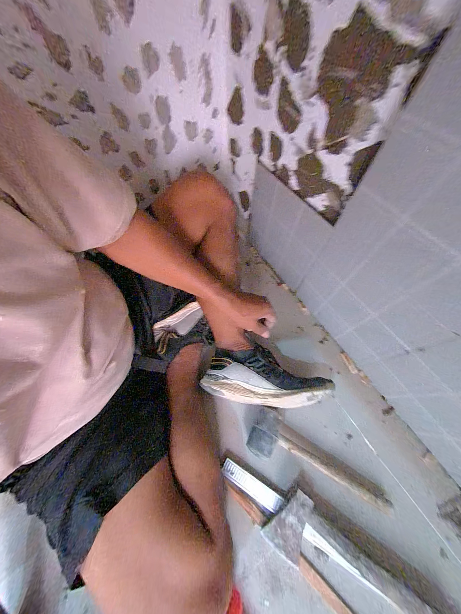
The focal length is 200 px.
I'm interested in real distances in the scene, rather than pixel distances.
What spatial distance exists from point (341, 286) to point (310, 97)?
0.331m

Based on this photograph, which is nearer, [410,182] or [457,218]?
[457,218]

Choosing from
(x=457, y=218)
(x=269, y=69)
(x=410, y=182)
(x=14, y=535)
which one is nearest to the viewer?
(x=457, y=218)

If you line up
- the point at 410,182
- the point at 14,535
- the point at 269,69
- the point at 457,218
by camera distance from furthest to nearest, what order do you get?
1. the point at 14,535
2. the point at 269,69
3. the point at 410,182
4. the point at 457,218

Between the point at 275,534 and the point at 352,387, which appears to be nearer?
the point at 275,534

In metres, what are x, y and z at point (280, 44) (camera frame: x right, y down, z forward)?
(0.079, -0.415, 0.316)

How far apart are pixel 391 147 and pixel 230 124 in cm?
40.2

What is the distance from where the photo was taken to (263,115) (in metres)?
0.412

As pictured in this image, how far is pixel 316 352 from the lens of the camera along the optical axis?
540 millimetres

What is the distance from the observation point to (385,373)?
44.4cm

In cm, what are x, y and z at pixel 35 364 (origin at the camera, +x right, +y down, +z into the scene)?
(-21.1, 6.2, 21.6)

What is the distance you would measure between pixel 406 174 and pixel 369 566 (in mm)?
618

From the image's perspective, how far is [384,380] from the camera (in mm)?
459

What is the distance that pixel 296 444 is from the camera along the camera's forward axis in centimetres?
42.5

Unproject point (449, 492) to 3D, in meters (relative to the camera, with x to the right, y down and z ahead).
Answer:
(0.447, 0.378, 0.407)

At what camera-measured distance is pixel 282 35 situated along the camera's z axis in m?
0.309

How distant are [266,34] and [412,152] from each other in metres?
0.317

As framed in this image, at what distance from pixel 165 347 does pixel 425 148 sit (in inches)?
20.61

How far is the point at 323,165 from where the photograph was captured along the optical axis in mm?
354

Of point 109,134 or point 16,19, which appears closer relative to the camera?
point 16,19

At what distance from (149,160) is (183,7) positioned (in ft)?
0.801

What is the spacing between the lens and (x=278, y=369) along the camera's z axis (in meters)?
0.443

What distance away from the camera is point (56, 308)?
0.219m
